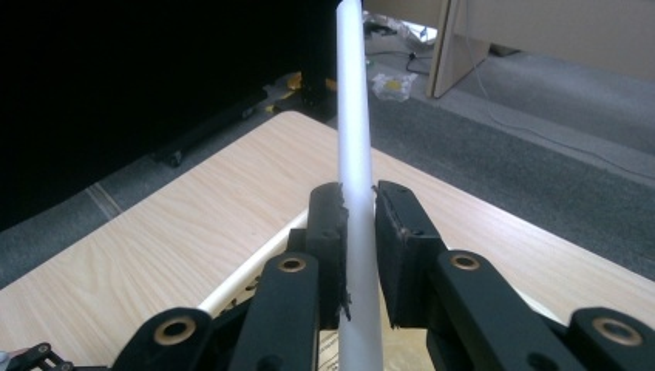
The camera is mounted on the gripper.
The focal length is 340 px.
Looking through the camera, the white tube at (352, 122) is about 0.118 m away.
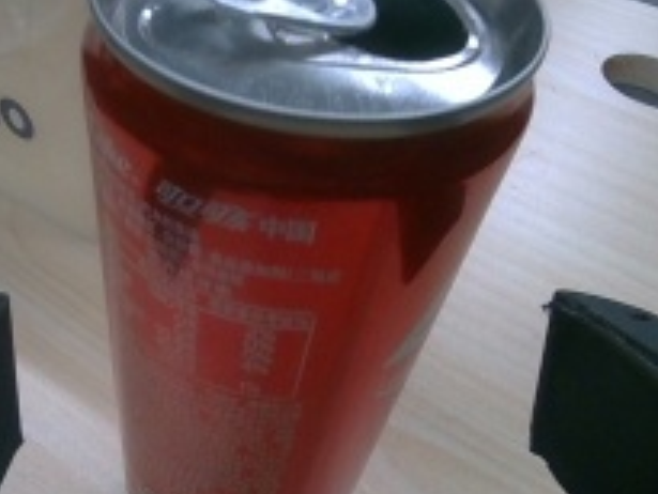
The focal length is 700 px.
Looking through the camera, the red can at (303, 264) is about 0.081 m away.
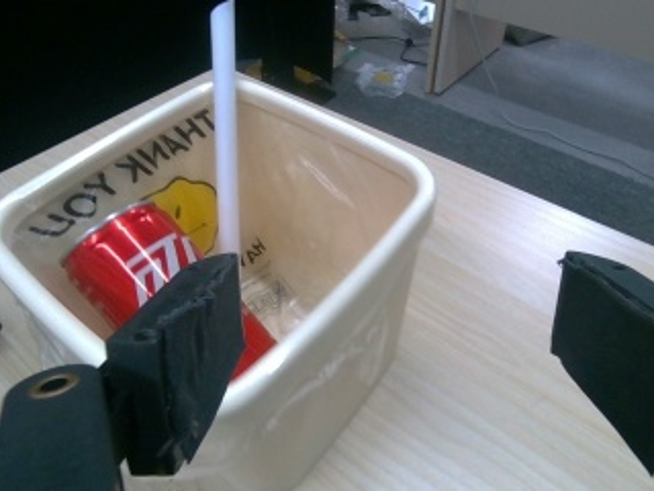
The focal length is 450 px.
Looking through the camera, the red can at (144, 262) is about 0.213 m away.
